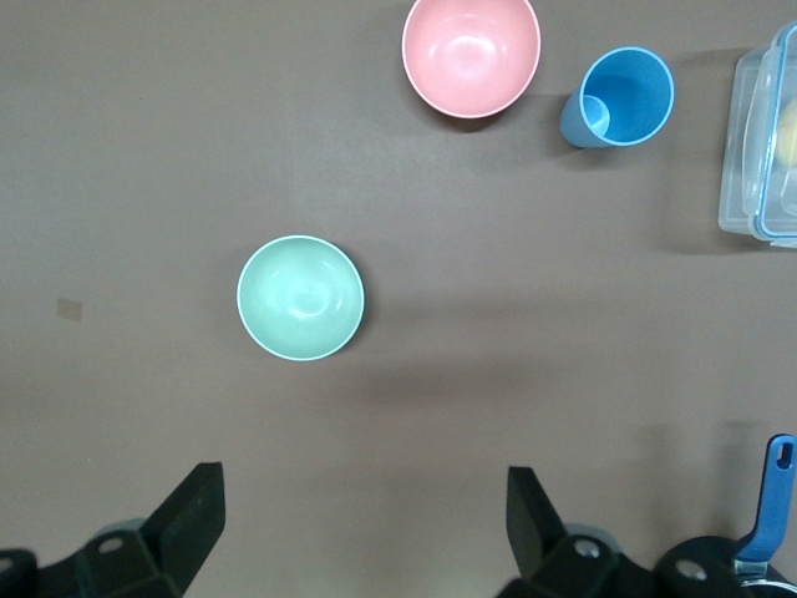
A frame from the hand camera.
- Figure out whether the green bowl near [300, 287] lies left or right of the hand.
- Left.
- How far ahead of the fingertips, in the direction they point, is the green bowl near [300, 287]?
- Approximately 40.2 cm.
